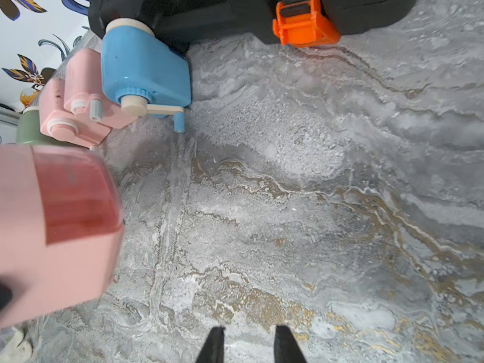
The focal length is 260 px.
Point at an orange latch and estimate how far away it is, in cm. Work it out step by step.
Position in the image: (308, 29)
Opposite edges: (273, 30), (326, 18)
Apparent span = √((326 - 273)² + (30 - 18)²) = 54 px
True span ≈ 3.9 cm
Distance from the camera = focal length · true span / apparent span = 260 · 3.9 / 54 = 18.8 cm
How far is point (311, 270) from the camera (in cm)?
19.6
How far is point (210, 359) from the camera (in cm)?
7.6
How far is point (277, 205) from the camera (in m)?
0.221
